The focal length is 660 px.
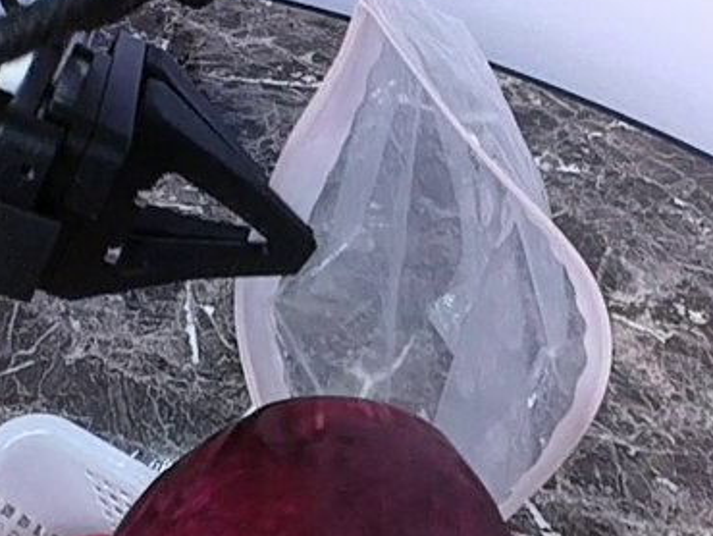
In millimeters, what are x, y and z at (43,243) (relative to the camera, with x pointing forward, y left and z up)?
(133, 68, 6)

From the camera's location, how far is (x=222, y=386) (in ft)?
1.344

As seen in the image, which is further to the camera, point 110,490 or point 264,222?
point 110,490

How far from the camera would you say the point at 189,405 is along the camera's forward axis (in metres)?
0.402

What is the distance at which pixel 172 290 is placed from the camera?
45.5cm

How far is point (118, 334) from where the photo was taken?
1.425ft

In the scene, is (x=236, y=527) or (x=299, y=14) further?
(x=299, y=14)

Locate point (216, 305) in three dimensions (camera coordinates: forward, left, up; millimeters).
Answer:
(446, 96, -25)

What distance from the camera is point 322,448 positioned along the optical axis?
0.084m

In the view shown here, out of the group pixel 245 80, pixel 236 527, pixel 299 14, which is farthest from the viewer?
pixel 299 14

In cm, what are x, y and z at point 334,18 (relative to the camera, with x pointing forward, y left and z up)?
(65.3, 2.0, 25.9)

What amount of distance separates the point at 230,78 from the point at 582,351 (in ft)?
1.624

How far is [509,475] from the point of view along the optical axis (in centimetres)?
19.6

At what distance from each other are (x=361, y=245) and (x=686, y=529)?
11.38 inches

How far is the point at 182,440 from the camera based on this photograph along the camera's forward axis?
0.387 metres

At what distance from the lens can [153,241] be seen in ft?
0.609

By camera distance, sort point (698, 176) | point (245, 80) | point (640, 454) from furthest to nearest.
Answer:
1. point (245, 80)
2. point (698, 176)
3. point (640, 454)

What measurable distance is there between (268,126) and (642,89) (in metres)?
0.338

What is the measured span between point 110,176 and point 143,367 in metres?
0.311

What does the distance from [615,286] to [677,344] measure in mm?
61

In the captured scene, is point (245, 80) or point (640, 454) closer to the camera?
point (640, 454)

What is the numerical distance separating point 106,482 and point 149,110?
20.1 cm

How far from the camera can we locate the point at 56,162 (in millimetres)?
129
